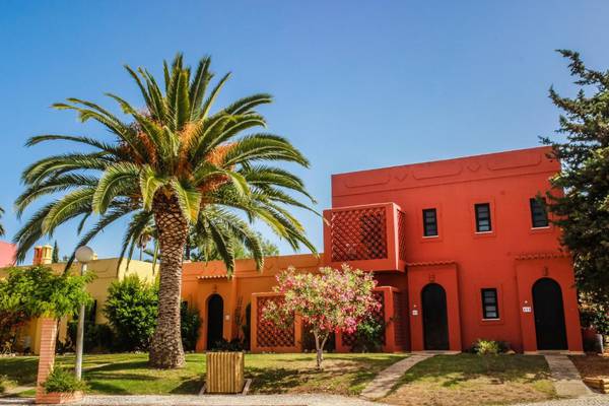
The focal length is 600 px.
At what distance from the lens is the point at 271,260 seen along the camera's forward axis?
2486 centimetres

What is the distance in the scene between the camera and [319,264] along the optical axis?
76.8 ft

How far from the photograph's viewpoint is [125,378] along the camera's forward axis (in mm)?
15039

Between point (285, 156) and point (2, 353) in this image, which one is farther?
point (2, 353)

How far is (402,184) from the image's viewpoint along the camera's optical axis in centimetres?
2305

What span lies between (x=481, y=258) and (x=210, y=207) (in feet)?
32.1

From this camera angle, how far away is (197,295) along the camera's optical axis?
26109 millimetres

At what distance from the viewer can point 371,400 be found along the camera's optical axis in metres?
12.6

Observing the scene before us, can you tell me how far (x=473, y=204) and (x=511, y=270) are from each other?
8.87 feet

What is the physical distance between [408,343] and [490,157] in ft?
24.3

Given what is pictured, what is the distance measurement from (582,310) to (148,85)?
15.4 metres

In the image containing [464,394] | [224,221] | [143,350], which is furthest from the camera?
[143,350]

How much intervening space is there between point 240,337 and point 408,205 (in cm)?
869

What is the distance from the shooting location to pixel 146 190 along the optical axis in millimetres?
12930

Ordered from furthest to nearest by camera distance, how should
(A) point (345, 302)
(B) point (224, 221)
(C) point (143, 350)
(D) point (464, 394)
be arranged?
1. (C) point (143, 350)
2. (B) point (224, 221)
3. (A) point (345, 302)
4. (D) point (464, 394)

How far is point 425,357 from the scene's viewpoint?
17562 mm

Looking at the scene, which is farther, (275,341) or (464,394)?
(275,341)

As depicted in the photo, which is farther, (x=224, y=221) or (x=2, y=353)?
(x=2, y=353)

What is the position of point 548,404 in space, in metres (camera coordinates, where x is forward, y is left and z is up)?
(11.18, -4.58, -3.78)

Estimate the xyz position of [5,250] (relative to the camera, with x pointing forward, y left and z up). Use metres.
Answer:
(37.34, 18.73, -2.96)

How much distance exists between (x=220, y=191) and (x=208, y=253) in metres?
5.38

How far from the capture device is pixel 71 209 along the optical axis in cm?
1500

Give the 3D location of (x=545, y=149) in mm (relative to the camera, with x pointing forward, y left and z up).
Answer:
(20875, -8442, 1866)
